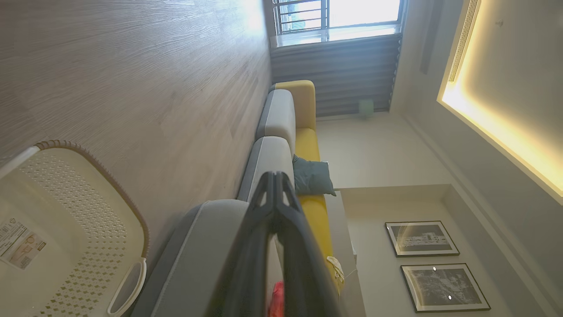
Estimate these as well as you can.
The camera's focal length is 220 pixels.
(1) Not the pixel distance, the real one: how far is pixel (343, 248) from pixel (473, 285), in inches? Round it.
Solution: 44 inches
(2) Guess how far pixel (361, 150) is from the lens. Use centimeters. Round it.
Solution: 295 centimeters
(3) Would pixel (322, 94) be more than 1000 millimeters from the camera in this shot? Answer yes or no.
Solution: Yes
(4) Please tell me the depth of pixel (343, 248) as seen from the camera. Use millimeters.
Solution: 1836 millimeters
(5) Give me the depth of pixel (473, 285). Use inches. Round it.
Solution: 68 inches
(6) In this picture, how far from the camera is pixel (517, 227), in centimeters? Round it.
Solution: 173 centimeters
